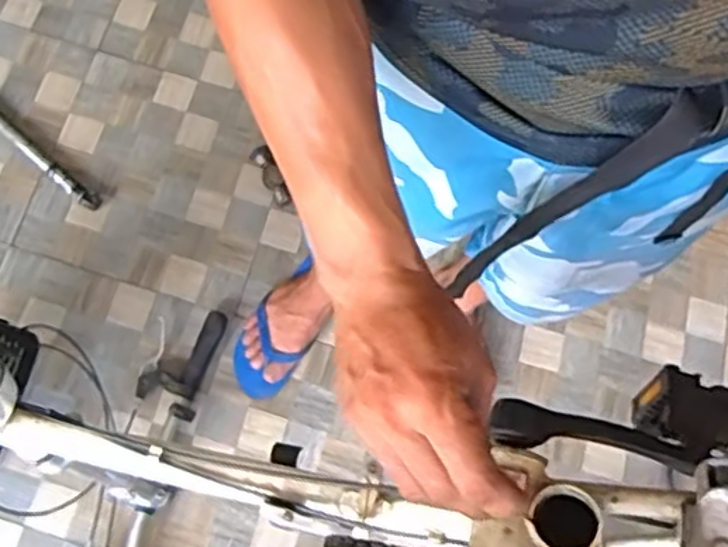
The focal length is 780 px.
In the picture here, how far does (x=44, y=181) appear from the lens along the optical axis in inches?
51.60

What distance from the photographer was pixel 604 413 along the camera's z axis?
132.5 centimetres

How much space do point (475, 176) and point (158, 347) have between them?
801mm

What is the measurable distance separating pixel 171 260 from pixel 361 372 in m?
0.93

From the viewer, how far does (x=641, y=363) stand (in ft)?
4.41

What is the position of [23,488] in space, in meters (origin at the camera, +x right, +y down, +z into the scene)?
(-0.511, 0.319, 1.146)

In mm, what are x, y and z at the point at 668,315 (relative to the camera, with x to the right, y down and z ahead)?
(498, 64, 1377)

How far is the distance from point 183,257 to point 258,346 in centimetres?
20.3

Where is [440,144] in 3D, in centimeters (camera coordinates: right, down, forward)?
(5.3, -9.4, 56.7)

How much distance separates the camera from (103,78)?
1368 mm

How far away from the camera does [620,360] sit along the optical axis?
134.6 centimetres

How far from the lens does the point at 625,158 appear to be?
0.44 meters

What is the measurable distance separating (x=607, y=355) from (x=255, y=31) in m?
1.07

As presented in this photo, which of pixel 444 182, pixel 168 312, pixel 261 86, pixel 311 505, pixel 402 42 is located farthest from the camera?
pixel 168 312

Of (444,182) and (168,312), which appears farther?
(168,312)

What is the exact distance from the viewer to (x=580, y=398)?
133.1cm

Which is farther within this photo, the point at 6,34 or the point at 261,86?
the point at 6,34

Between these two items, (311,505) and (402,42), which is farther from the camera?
(311,505)

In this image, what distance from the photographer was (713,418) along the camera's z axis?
2.070ft

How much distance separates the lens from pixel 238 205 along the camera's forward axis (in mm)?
1331

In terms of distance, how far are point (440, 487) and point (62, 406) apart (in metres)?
0.95

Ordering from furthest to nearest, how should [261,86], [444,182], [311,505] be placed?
[311,505] > [444,182] > [261,86]

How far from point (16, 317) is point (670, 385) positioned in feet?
3.27
